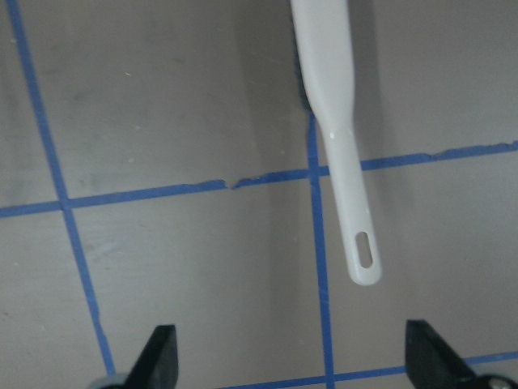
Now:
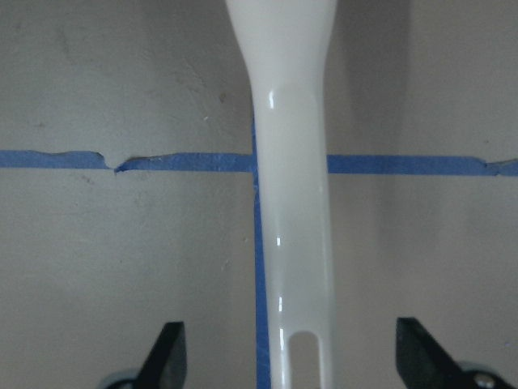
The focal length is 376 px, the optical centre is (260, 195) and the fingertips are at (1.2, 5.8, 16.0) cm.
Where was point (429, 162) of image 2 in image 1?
[401, 159]
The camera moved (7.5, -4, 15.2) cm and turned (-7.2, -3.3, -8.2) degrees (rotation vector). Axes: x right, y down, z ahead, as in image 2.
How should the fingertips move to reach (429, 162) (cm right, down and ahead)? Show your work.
Same point in image 1: (401, 159)
Lens distortion: small
With the camera's turn undone = (401, 159) rotated by (7.2, 3.3, 8.2) degrees = (436, 132)
Disparity in y = 132 - 162 = -30 px
Pixels from centre = 132 - 195 = -63 px
Depth = (focal length · move down - pixels from centre · move ahead) / disparity = (376 · (-4) - (-63) · 15.2) / (-30) = (-1504 - (-957.6)) / (-30) = -546.4 / (-30) = 18.2 cm
Right of the camera = (x - centre x) · depth / focal length = (429 - 260) · 18.2 / 376 = 8.2 cm
Down from the camera = (y - centre y) · depth / focal length = (162 - 195) · 18.2 / 376 = -1.6 cm
Offset = (right, down, depth) - fingertips = (8.2, -1.6, 18.2) - (1.2, 5.8, 16.0) = (7.0, -7.4, 2.2) cm
Is that point where the fingertips would close? no
